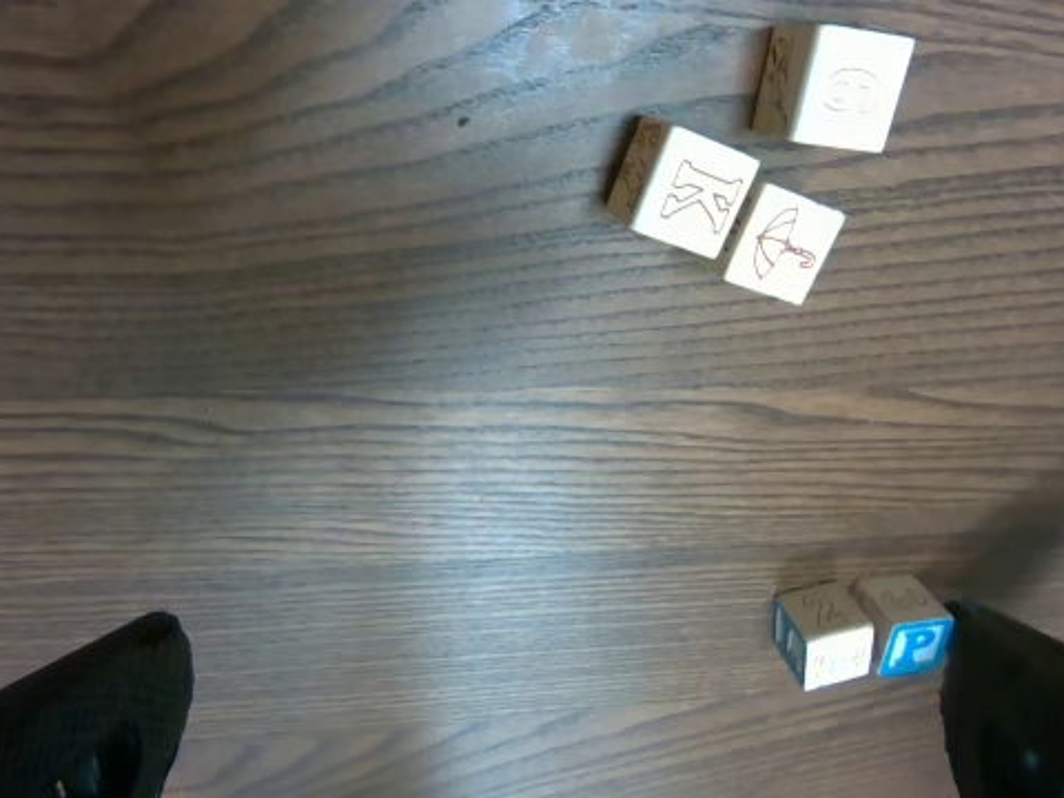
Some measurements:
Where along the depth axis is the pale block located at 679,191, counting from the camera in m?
0.200 m or so.

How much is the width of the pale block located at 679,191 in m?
I'd put it at 0.036 m.

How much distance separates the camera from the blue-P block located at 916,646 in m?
About 0.310 m.

